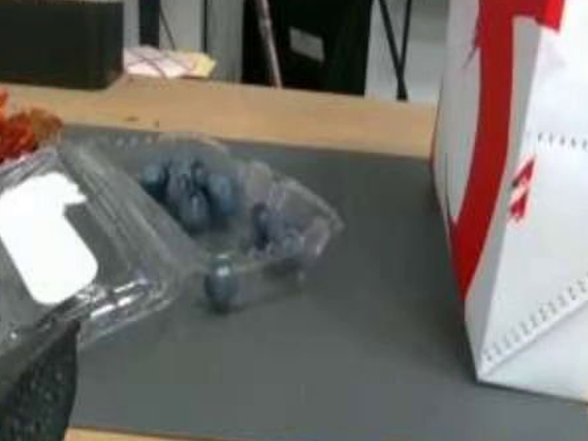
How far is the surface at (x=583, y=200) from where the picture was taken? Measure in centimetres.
28 centimetres.
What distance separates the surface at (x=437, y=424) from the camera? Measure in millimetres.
284 millimetres.
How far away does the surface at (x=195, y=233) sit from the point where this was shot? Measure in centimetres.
44 centimetres.
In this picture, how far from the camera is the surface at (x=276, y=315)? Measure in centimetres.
35 centimetres.
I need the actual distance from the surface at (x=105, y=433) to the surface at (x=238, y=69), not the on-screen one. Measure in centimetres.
252 centimetres.
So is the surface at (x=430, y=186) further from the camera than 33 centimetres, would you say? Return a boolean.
True
